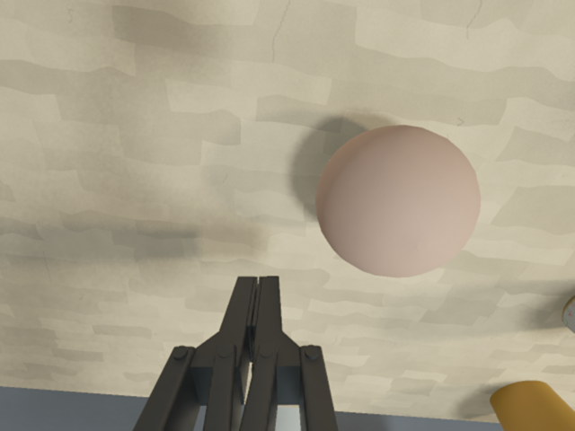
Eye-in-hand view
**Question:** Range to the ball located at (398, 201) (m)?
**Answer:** approximately 0.085 m

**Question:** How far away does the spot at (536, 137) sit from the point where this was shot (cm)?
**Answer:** approximately 13.5 cm

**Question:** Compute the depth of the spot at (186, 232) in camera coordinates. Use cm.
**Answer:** approximately 16.5 cm

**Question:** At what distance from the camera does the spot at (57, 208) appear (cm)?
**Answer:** approximately 15.7 cm

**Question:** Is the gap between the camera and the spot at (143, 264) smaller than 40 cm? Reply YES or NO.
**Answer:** YES

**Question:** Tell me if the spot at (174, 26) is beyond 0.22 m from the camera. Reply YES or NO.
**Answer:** NO

